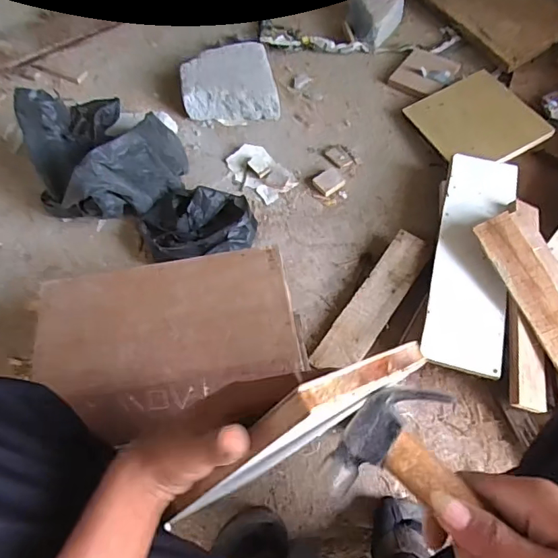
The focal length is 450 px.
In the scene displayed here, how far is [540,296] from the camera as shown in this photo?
0.68 m

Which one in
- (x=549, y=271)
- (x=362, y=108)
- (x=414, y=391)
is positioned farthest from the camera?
(x=362, y=108)

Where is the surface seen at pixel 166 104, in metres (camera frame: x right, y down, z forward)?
(-0.260, -0.401, 1.034)

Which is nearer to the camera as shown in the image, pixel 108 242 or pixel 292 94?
pixel 108 242

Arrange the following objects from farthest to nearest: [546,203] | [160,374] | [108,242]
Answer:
[108,242]
[546,203]
[160,374]

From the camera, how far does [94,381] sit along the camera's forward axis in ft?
1.73

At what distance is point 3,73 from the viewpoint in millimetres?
1082

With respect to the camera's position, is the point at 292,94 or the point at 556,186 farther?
the point at 292,94

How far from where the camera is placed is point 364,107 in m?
0.98

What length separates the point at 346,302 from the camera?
78.7 centimetres

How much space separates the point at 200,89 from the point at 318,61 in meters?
0.30

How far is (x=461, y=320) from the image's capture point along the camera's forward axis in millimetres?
708

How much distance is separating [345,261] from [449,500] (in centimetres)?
60.3

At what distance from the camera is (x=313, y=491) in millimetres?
659

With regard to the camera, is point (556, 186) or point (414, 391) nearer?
point (414, 391)

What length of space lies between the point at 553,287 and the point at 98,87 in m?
1.08

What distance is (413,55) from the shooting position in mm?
1031

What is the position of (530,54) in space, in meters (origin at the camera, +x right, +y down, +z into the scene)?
(0.544, -0.487, 0.974)

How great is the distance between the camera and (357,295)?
77.2 centimetres

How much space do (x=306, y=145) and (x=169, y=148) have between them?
0.29 meters

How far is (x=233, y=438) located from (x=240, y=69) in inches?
36.10

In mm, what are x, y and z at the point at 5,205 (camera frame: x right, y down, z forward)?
(-562, -151, 922)

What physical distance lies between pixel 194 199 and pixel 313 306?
11.73 inches
